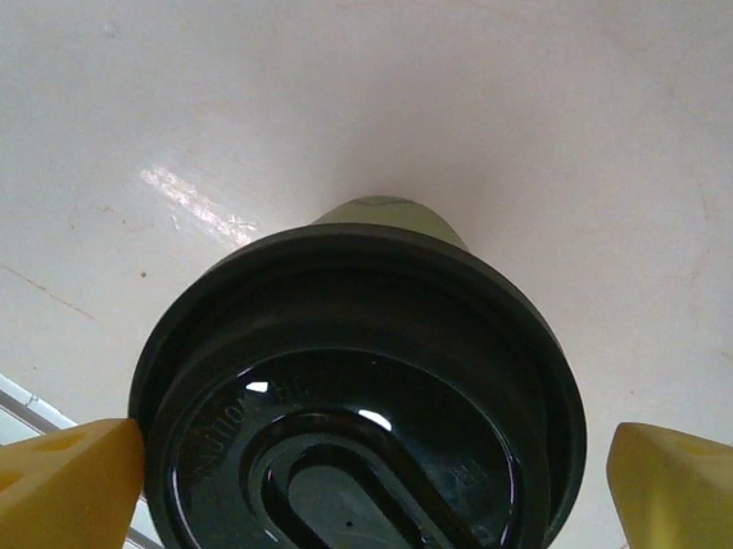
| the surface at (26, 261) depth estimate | 21.4 centimetres |
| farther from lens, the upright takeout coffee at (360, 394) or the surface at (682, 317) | The surface at (682, 317) |
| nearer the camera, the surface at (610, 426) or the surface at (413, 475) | The surface at (413, 475) |
